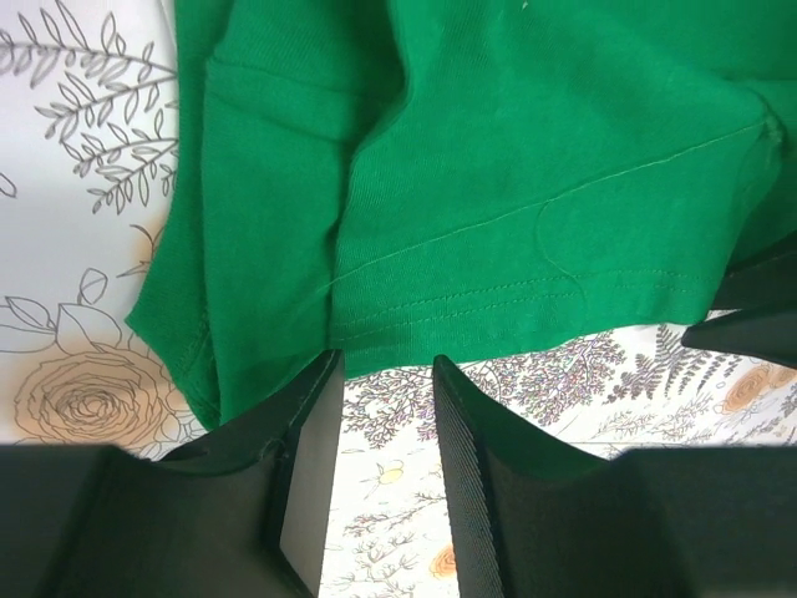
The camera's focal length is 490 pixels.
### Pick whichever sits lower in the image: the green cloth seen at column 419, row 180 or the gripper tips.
the gripper tips

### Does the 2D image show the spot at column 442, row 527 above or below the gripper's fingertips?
below

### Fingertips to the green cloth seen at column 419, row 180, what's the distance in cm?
5.5 centimeters

